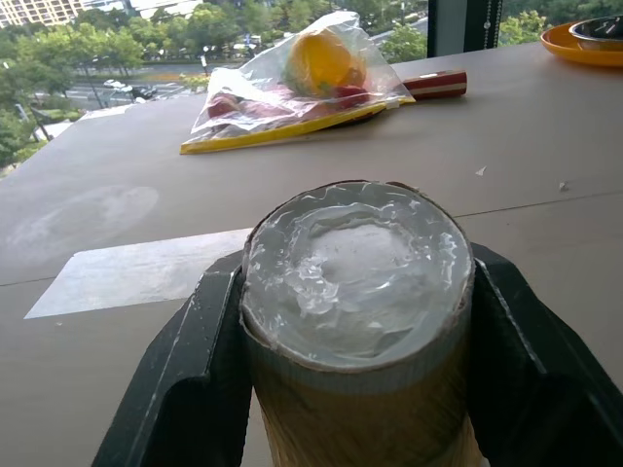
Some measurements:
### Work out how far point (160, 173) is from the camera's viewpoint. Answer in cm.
38.6 cm.

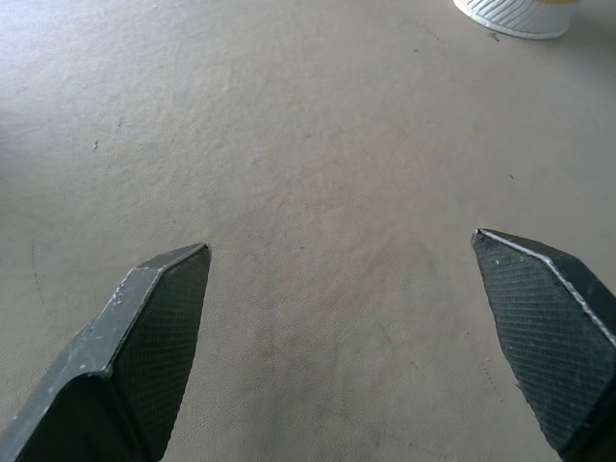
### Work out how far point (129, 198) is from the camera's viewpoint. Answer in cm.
12.9 cm.

